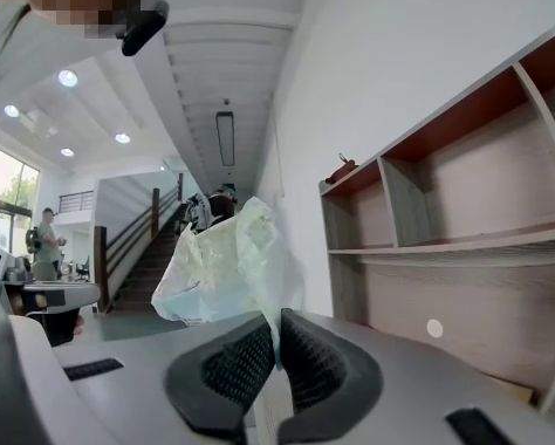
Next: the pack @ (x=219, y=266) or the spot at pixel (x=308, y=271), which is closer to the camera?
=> That would be the pack @ (x=219, y=266).
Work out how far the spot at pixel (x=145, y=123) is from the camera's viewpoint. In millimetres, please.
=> Maybe 2394 mm.
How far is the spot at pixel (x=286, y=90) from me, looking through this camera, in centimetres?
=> Somewhere near 146.3 cm.
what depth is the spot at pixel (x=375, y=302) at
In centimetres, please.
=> 57.3 cm.
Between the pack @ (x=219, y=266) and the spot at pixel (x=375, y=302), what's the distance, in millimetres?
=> Straight line: 659 mm.
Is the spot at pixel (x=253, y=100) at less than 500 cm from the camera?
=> yes
